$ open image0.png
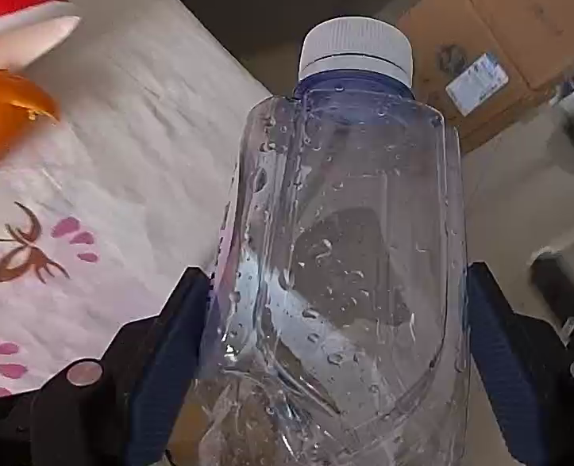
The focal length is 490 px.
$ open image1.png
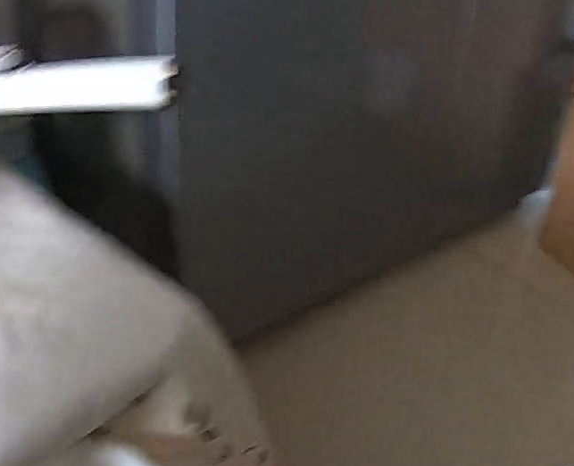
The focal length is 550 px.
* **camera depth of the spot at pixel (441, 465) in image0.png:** 94 mm.
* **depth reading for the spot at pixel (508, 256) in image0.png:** 1174 mm.
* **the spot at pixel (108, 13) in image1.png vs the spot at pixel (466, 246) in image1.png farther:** The spot at pixel (466, 246) in image1.png.
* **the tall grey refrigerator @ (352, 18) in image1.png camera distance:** 541 mm.
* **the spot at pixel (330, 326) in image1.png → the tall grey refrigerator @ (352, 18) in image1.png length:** 412 mm.
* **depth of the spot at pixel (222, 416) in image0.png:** 99 mm.
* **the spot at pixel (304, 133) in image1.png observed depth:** 577 mm.
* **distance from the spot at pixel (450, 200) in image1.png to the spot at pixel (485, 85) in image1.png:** 192 mm.
